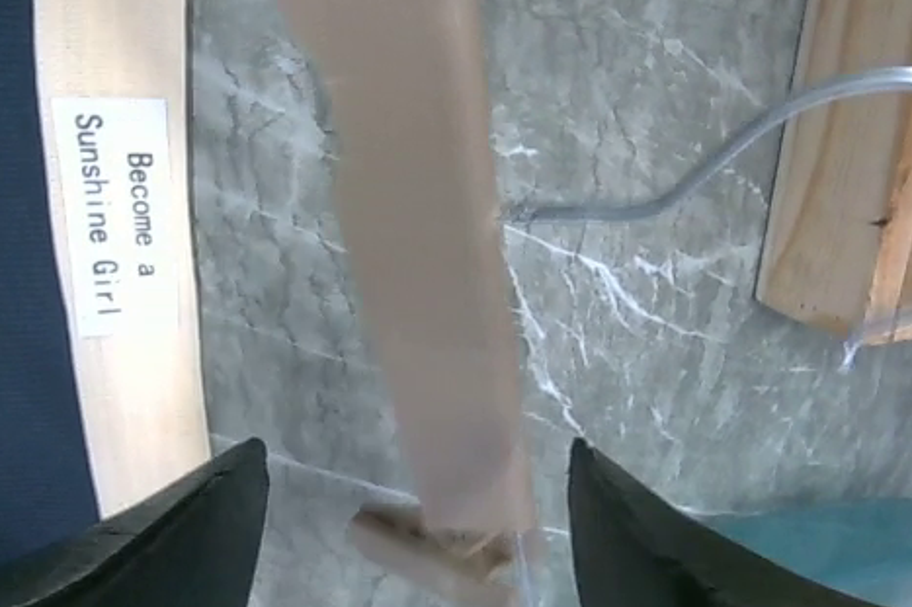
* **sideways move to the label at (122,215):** 8.2 centimeters left.
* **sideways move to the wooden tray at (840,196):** 14.2 centimeters right.
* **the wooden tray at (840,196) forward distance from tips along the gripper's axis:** 13.3 centimeters.
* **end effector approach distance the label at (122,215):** 8.3 centimeters.
